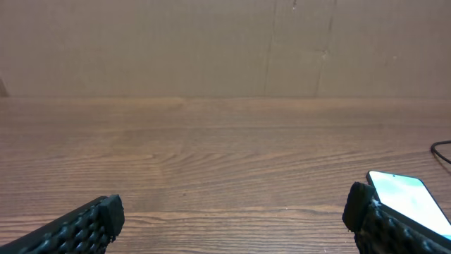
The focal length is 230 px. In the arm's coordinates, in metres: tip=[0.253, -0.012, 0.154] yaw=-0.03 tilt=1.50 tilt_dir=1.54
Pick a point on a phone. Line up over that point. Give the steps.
Phone: pixel (403, 192)
Where the gripper would land: below the image
Offset right in the image ≈ 0.262 m
Offset up in the image ≈ 0.169 m
Image right, in the arm's axes = (cos(yaw), sin(yaw)) = (cos(-0.03), sin(-0.03)) = (1.000, -0.030)
Image up, in the arm's axes = (-sin(yaw), cos(yaw)) = (0.030, 1.000)
Move = offset right × image right + offset up × image up = 0.262 × (1.000, -0.030) + 0.169 × (0.030, 1.000) = (0.267, 0.161) m
Target = tip + move = (0.253, -0.012) + (0.267, 0.161) = (0.520, 0.149) m
Distance to move = √(0.267² + 0.161²) = 0.312 m
Lined up already (within 0.02 m)? 0.312 ≥ 0.02, so no
